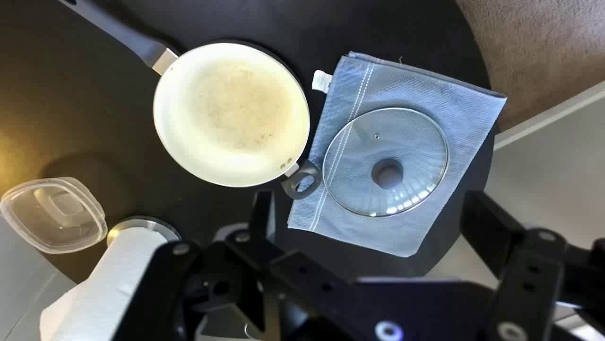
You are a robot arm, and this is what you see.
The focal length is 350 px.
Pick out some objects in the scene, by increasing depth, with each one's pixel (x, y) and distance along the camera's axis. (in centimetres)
1. white paper towel roll: [99, 304], 57.2 cm
2. blue cloth placemat: [360, 84], 63.6 cm
3. white frying pan: [230, 114], 66.1 cm
4. glass pot lid: [387, 161], 69.3 cm
5. clear plastic container: [60, 215], 75.8 cm

